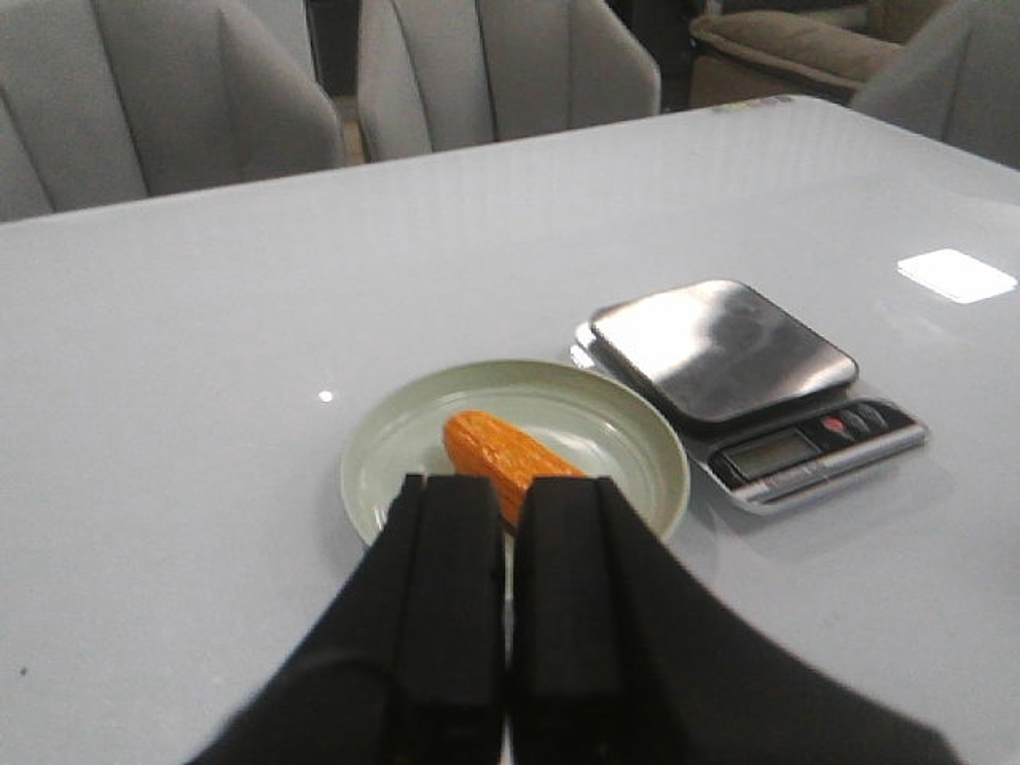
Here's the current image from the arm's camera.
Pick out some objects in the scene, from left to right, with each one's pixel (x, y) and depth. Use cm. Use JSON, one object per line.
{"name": "gray chair", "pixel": [102, 101], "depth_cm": 101.9}
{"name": "gray chair", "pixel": [434, 75], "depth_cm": 118.5}
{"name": "orange carrot", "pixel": [488, 445], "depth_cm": 43.2}
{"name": "light green plate", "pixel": [598, 424], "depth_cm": 49.7}
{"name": "silver kitchen scale", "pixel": [759, 400], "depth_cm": 47.8}
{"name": "gray chair", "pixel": [957, 82], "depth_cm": 104.1}

